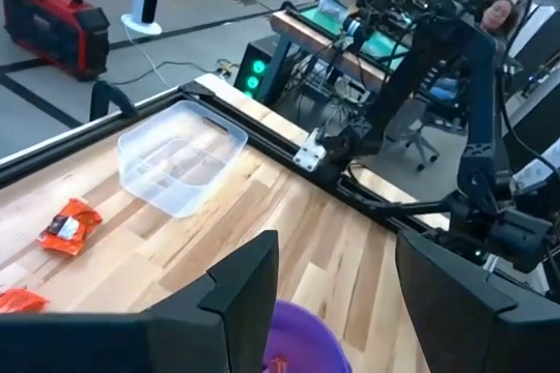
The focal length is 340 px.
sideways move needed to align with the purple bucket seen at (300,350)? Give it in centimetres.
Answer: 2.4 cm to the left
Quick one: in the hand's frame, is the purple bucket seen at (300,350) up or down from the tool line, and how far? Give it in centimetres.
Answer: 25.6 cm down
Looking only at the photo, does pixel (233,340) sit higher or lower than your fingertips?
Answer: Lower
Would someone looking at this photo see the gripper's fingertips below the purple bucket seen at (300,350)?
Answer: No
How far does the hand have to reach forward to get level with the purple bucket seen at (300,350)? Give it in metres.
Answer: Approximately 0.208 m
